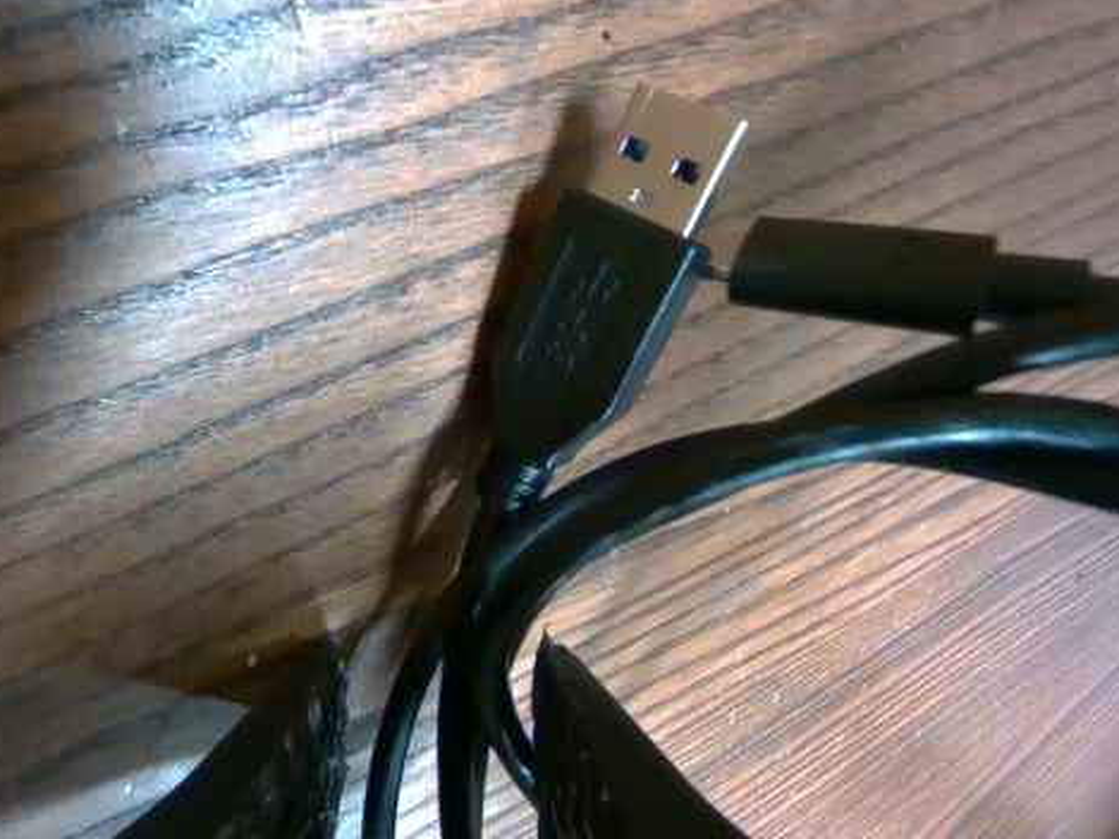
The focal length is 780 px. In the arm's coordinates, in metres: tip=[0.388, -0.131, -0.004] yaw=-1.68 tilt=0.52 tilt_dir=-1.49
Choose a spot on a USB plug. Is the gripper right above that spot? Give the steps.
USB plug: pixel (594, 316)
Where the gripper would land: (428, 673)
Gap right in the picture ≈ 0.017 m
Gap up in the picture ≈ 0.045 m
Picture right, in the arm's axes = (cos(yaw), sin(yaw)) = (cos(-1.68), sin(-1.68)) = (-0.109, -0.994)
Picture up, in the arm's axes = (-sin(yaw), cos(yaw)) = (0.994, -0.109)
Move = gap right × picture right + gap up × picture up = 0.017 × (-0.109, -0.994) + 0.045 × (0.994, -0.109) = (0.043, -0.022) m
Target = tip + move = (0.388, -0.131) + (0.043, -0.022) = (0.431, -0.153) m
Length of the move = √(0.043² + (-0.022)²) = 0.048 m
Lined up (within 0.02 m)? 0.048 ≥ 0.02, so no
